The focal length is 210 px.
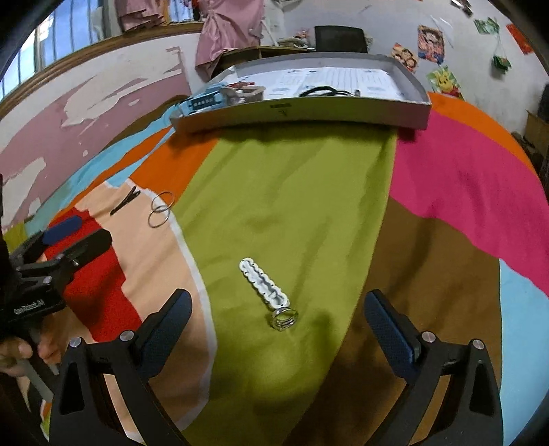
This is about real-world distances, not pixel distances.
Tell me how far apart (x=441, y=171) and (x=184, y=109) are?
0.325 meters

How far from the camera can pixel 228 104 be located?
9.09 inches

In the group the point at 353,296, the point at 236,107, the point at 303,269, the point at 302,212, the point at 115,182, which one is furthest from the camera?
the point at 115,182

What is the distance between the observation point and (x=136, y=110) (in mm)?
724

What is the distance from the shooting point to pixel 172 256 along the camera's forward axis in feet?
0.574

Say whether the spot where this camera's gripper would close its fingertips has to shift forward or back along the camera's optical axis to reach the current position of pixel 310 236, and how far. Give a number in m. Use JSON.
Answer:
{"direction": "forward", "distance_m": 0.048}

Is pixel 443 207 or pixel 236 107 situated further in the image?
pixel 236 107

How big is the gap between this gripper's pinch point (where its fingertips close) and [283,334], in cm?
3.7

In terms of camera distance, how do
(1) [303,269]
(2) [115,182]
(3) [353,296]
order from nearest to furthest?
1. (3) [353,296]
2. (1) [303,269]
3. (2) [115,182]

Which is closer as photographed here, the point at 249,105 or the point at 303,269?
the point at 303,269

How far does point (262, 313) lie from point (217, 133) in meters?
0.230

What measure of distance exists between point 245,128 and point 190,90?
1084 millimetres

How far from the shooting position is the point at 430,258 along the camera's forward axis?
0.132 meters

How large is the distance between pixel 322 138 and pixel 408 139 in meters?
0.098

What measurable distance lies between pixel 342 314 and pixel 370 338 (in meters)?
0.028

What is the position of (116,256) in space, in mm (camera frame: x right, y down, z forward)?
(-168, 26, 176)

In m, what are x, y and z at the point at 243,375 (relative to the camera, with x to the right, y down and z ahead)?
(-0.020, 0.090, 0.109)

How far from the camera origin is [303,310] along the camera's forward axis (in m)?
0.146

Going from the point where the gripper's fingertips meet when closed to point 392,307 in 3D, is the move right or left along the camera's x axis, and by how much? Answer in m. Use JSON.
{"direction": "right", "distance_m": 0.053}

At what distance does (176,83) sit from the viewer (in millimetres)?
848

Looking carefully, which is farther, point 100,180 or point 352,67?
point 100,180

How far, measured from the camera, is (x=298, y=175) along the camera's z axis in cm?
20.3

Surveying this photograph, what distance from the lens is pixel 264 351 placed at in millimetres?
125

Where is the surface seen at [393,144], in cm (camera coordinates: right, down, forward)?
(12.0, -9.0, 17.9)

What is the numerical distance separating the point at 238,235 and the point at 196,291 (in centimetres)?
6.3

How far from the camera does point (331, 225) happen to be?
17.8 centimetres

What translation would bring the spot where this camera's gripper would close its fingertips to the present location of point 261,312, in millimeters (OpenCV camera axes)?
(-12, 24, 20)
